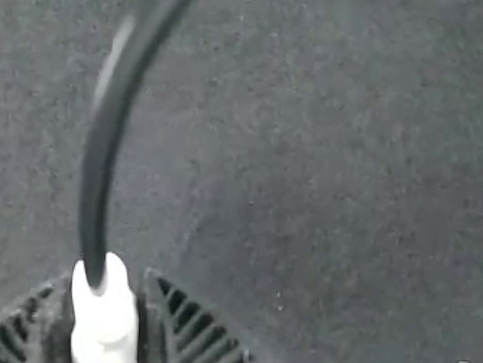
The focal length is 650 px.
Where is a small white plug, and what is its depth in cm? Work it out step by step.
Location: (103, 356)
Edges: (71, 337), (136, 337)
Apparent size = 136 - 71 = 65 px
True size ≈ 1.2 cm
Depth = focal length * true size / apparent size = 650 * 1.2 / 65 = 12.0 cm
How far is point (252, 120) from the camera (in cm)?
18.7
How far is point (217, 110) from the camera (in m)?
0.19
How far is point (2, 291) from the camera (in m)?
0.18
